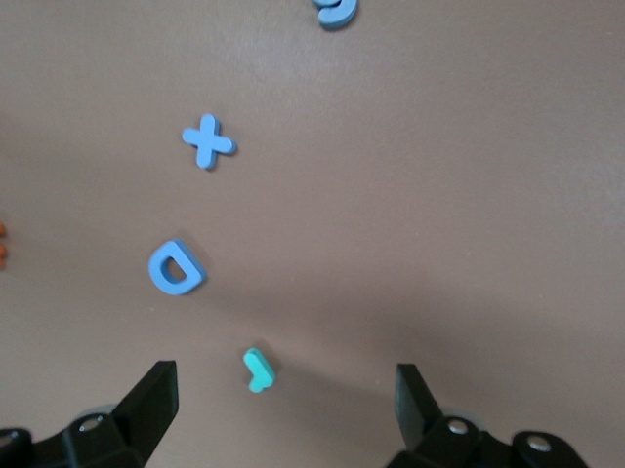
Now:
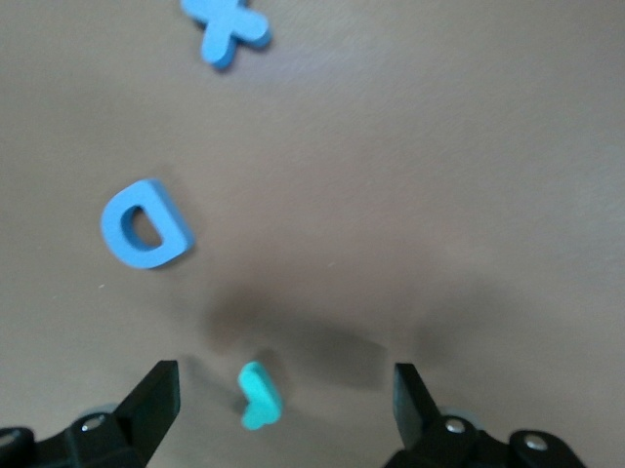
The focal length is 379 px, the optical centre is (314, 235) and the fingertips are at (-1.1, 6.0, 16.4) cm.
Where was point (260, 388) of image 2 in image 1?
[258, 365]
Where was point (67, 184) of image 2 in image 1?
[125, 247]
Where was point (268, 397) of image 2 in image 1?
[264, 370]
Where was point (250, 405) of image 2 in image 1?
[253, 376]
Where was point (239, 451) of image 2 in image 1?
[250, 409]
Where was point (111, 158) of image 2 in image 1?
[150, 228]
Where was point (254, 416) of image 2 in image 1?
[256, 383]
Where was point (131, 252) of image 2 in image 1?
[168, 285]
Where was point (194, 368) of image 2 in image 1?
[215, 354]
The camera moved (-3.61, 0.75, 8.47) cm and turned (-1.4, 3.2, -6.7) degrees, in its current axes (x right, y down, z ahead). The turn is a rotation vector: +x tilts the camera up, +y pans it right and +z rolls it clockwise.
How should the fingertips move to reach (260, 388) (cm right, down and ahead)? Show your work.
In image 1: (258, 365)
Lens distortion: small
With the camera's turn undone = (258, 365) rotated by (1.4, -3.2, 6.7) degrees = (222, 347)
Disparity in y = 347 - 388 = -41 px
Pixels from centre = 347 - 235 = 112 px
Depth = (focal length * move down - pixels from centre * move ahead) / disparity = (379 * 0.75 - 112 * 8.47) / (-41) = (284.25 - 948.64) / (-41) = -664.39 / (-41) = 16.2 cm
Right of the camera = (x - centre x) * depth / focal length = (260 - 314) * 16.2 / 379 = -2.3 cm
Down from the camera = (y - centre y) * depth / focal length = (388 - 235) * 16.2 / 379 = 6.5 cm
Offset = (right, down, depth) - fingertips = (-2.3, 6.5, 16.2) - (-1.1, 6.0, 16.4) = (-1.2, 0.5, -0.2) cm
Between the fingers? yes
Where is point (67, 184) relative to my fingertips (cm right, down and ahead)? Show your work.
In image 1: (125, 247)
Lens distortion: small
With the camera's turn undone = (125, 247) rotated by (1.4, -3.2, 6.7) degrees = (98, 214)
Disparity in x = 98 - 67 = 31 px
Pixels from centre = 98 - 314 = -216 px
Depth = (focal length * move right - pixels from centre * move ahead) / disparity = (379 * (-3.61) - (-216) * 8.47) / 31 = (-1368.19 - (-1829.52)) / 31 = 461.33 / 31 = 14.9 cm
Right of the camera: about -9.9 cm
Down from the camera: about -2.0 cm
Offset = (right, down, depth) - fingertips = (-9.9, -2.0, 14.9) - (-1.1, 6.0, 16.4) = (-8.8, -8.0, -1.5) cm
Between the fingers? no
